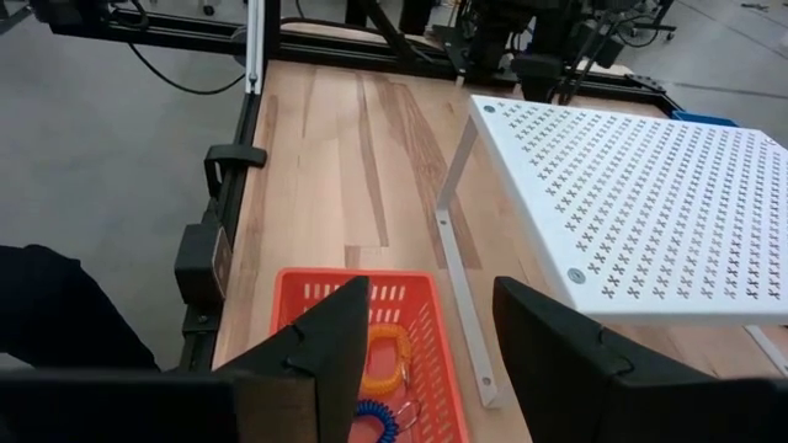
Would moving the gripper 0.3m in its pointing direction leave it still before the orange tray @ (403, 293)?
no
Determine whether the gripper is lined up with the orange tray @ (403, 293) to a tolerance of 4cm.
no
